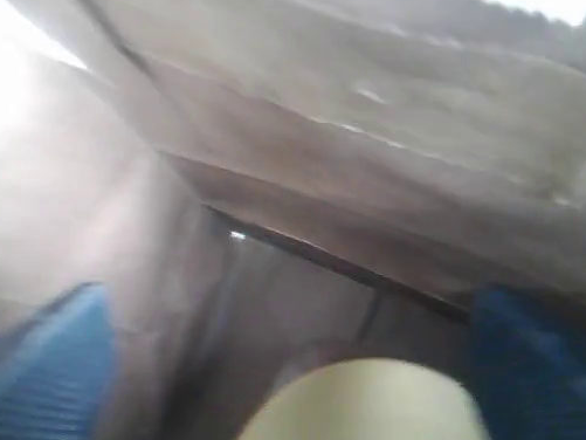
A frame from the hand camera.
[request] I want to know how far the surface at <257, 346> is from the camera. Tell me briefly.
[reply] The camera is 34 centimeters from the surface at <257, 346>.
[request] How much deeper does the surface at <220, 269> sit in the image than the surface at <19, 221>? Tell me briefly.
[reply] I'd say 17 centimeters.
[request] Depth to the surface at <387, 394>, please. Tell me briefly.
[reply] The depth is 19 centimeters.
[request] Is the camera more than 20 centimeters away from the surface at <206, 314>? True or false?
[reply] true
[request] How far from the camera would you say the surface at <43, 208> is? Tell me briefly.
[reply] Somewhere near 18 centimeters.
[request] From the viewpoint of this shot, is the surface at <52, 248> under 30 centimeters away? True or false?
[reply] true
